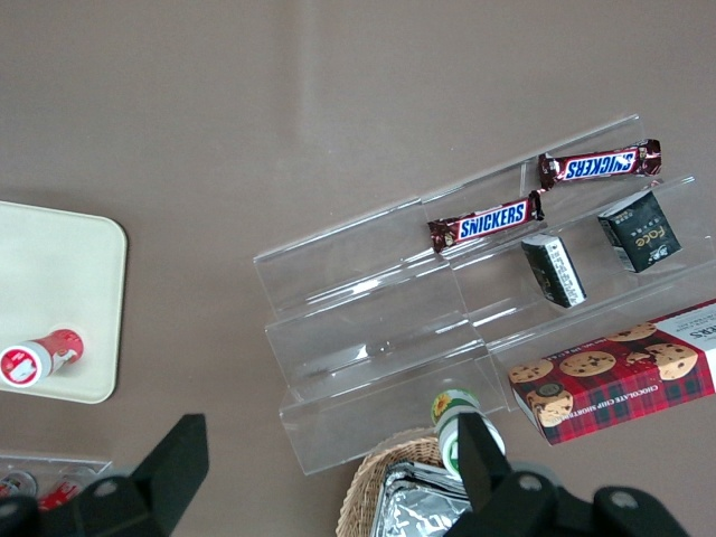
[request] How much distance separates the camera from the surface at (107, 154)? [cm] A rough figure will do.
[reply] 57 centimetres
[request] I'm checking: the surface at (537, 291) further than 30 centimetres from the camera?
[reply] Yep
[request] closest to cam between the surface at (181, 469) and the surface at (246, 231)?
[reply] The surface at (181, 469)
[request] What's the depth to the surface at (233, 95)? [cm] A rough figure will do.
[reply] 56 centimetres
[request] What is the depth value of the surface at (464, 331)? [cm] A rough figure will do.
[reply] 49 centimetres
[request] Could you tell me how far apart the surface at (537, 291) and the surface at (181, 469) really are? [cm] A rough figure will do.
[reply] 54 centimetres
